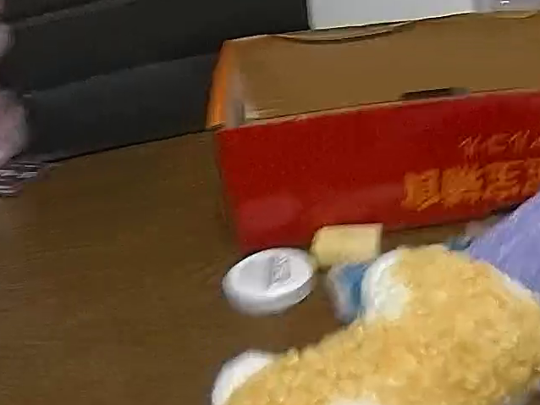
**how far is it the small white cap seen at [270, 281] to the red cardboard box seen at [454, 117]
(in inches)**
4.5

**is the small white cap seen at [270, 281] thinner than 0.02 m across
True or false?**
false

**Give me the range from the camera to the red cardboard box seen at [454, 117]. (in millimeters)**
287

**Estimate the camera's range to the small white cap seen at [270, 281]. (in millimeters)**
280

